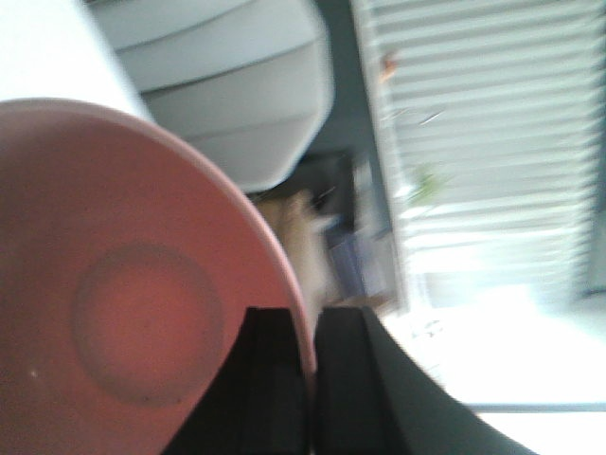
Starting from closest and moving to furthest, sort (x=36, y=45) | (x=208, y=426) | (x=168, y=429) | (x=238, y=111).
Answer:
(x=208, y=426), (x=168, y=429), (x=36, y=45), (x=238, y=111)

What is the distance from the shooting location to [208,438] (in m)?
0.073

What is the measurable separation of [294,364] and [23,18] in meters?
0.432

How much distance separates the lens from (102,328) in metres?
0.174

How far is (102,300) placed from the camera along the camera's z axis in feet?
0.570

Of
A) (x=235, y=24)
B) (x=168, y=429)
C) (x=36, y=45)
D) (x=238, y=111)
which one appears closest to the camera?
(x=168, y=429)

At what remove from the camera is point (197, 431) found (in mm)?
74

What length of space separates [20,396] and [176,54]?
0.890 metres

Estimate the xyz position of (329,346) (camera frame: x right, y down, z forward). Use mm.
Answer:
(6, 28, 101)

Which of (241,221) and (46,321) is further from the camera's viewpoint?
(46,321)

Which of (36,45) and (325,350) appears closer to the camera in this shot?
(325,350)

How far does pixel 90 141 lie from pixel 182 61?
0.892m

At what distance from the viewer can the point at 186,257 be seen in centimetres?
16.8

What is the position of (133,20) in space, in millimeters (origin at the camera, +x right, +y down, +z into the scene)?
(-298, -351, 843)

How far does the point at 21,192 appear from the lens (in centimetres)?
14.7

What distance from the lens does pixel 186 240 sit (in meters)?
0.163

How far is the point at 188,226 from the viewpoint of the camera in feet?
0.519

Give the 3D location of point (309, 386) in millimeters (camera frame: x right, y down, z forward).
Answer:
(2, 34, 93)

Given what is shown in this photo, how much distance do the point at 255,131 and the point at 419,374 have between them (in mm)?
984

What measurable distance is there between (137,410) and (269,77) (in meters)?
0.926

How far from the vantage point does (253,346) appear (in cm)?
9.9

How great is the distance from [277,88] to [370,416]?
1000 millimetres

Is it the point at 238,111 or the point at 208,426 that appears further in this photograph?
the point at 238,111
